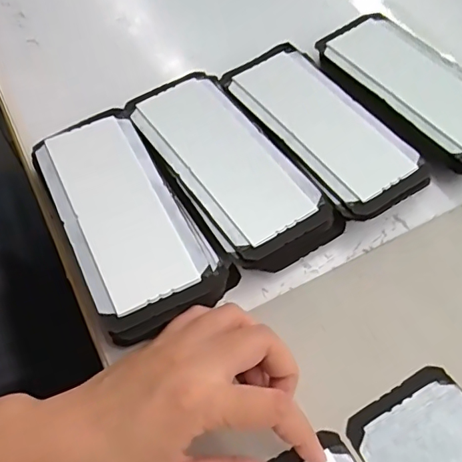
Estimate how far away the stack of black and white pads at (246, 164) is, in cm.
34.8
